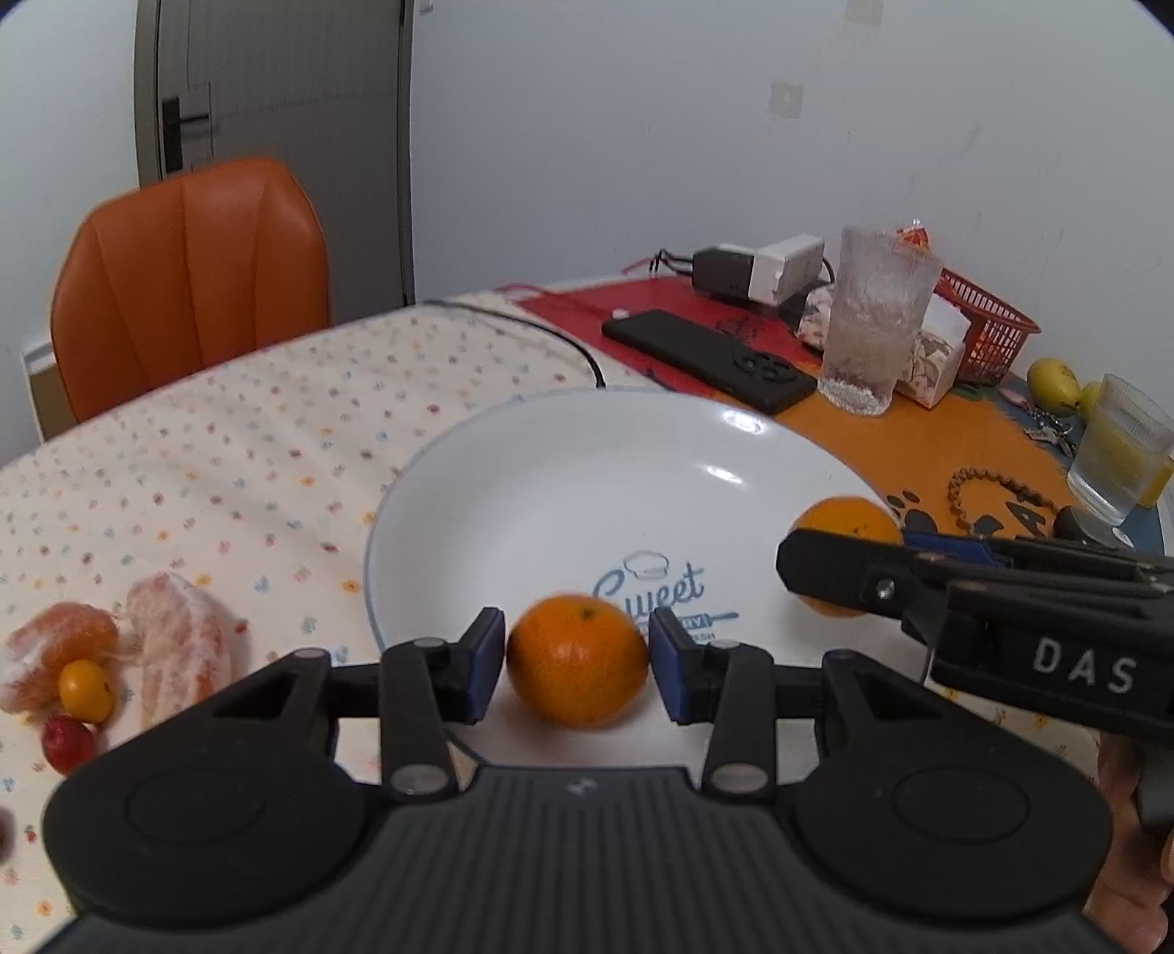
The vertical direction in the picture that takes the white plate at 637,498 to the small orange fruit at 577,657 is down.
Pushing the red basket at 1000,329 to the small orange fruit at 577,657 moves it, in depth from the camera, closer
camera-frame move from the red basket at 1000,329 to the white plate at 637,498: 38.1 cm left, 15.9 cm down and 14.6 cm back
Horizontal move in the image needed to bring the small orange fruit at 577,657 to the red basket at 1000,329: right.
